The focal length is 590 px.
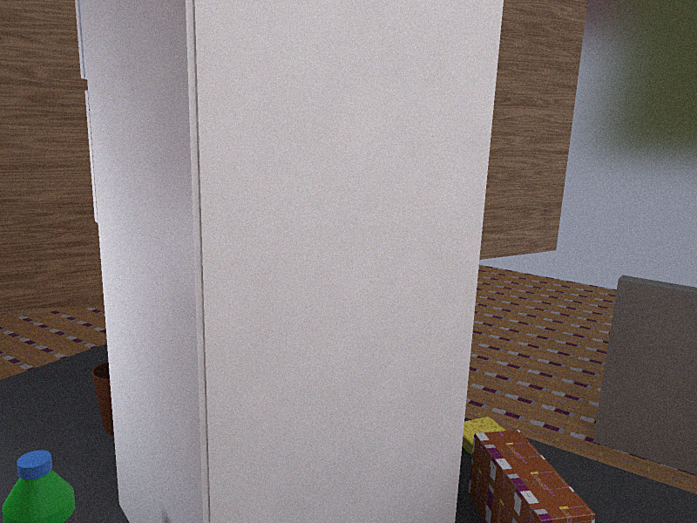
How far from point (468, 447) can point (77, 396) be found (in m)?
0.661

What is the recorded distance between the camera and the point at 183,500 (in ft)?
1.759

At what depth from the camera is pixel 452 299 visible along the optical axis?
62.4 cm

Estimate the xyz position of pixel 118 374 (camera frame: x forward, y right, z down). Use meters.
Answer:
(0.667, -0.260, 0.128)

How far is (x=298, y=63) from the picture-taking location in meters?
0.453

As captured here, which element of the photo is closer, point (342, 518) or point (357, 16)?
point (357, 16)

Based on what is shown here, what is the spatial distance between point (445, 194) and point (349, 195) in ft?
0.390

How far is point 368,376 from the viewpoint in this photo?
1.884ft

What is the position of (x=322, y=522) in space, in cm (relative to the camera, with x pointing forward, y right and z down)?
(58.2, -2.5, 25.8)

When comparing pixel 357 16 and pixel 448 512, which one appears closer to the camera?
pixel 357 16

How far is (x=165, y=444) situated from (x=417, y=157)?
36.0 centimetres

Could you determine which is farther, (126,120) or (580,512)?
(580,512)

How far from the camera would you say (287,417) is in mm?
525

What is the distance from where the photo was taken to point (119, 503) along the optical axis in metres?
0.746

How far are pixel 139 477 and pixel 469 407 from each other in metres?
2.357

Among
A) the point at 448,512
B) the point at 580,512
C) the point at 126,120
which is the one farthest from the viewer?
the point at 448,512

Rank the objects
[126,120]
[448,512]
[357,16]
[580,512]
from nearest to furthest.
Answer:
[357,16] < [126,120] < [580,512] < [448,512]

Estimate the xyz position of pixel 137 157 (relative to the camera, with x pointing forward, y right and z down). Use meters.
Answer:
(0.519, -0.186, -0.092)

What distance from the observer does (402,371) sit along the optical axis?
1.975 ft

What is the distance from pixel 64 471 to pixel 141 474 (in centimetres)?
24.2

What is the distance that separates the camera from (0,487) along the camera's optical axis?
0.772 m

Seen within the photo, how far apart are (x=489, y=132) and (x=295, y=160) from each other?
0.759 ft

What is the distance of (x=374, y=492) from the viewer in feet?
2.028
